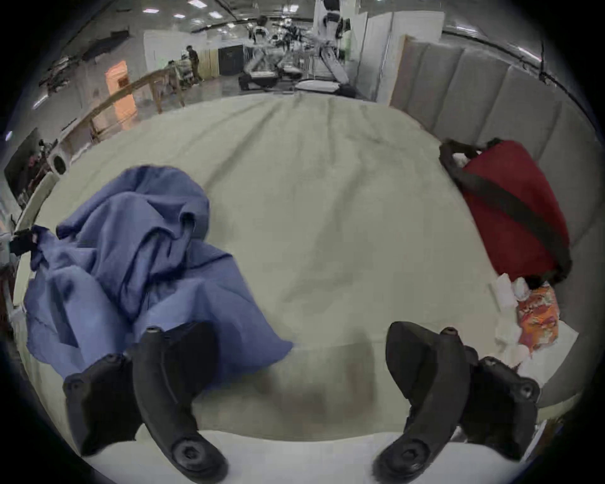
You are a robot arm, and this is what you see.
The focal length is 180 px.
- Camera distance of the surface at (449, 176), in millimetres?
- Depth: 252 millimetres.
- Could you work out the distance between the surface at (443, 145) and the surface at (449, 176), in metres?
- Straight line: 0.085 metres.
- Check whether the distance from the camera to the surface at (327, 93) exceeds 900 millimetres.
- yes
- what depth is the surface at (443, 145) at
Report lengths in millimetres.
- About 265 millimetres from the camera.
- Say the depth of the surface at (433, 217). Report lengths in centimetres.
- Maybe 18.2 centimetres.
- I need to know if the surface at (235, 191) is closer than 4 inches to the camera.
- no
